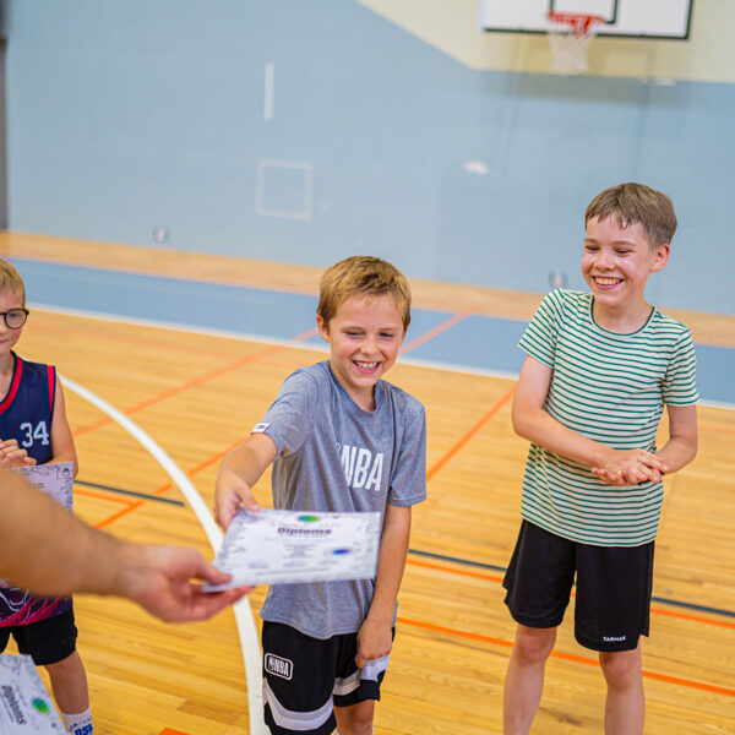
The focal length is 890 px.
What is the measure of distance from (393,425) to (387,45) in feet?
26.7

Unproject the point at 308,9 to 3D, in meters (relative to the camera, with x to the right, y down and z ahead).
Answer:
(-0.62, -3.77, 9.35)

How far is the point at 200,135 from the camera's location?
32.7 feet

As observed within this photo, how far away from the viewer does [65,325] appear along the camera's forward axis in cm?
659

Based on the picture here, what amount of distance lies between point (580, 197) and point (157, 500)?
6279 mm

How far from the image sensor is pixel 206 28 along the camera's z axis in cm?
971

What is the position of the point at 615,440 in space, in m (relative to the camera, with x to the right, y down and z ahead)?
(0.55, 0.16, 1.97)

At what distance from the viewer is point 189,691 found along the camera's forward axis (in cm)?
244

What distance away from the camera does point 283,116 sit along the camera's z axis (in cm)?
965

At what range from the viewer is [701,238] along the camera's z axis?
8414 mm

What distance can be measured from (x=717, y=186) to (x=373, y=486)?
7.54m

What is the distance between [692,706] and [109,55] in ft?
31.8

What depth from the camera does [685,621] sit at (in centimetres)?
296

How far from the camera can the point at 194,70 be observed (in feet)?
32.3

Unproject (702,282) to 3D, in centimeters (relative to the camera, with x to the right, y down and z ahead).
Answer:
(321, -81, 851)

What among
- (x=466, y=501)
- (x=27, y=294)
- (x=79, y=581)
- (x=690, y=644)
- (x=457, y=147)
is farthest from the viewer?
(x=457, y=147)

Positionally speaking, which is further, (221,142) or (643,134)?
(221,142)

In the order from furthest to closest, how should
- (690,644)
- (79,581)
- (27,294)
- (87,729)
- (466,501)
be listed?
(27,294)
(466,501)
(690,644)
(87,729)
(79,581)

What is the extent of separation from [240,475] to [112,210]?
979cm

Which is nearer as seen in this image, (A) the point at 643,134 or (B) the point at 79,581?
(B) the point at 79,581

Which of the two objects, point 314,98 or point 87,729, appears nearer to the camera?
point 87,729

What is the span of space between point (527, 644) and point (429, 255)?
7.50 m

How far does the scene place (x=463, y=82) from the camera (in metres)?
8.95
